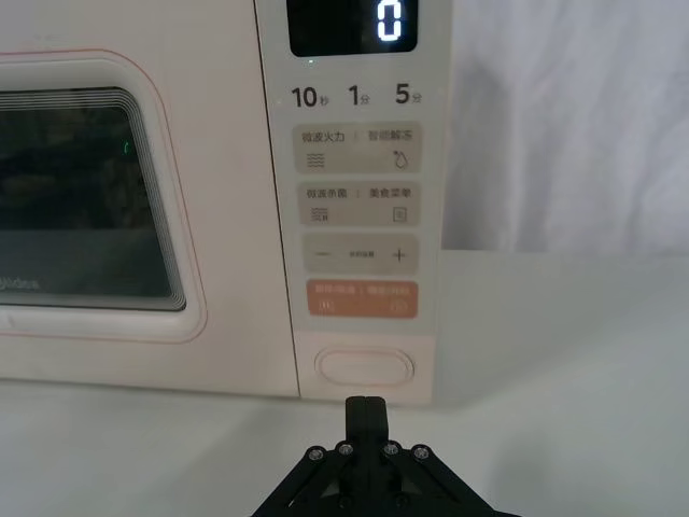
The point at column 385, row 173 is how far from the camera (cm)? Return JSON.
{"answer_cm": 19.5}
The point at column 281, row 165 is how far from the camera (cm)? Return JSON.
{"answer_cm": 20.0}
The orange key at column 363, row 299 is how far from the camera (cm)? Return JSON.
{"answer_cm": 22.7}
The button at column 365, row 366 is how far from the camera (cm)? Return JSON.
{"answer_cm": 24.7}
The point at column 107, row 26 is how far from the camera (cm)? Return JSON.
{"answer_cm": 18.3}
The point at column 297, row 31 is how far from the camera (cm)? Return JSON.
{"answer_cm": 17.3}
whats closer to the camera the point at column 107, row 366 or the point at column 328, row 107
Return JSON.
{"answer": "point at column 328, row 107"}
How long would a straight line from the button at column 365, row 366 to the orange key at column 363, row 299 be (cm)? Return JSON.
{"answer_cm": 4.5}
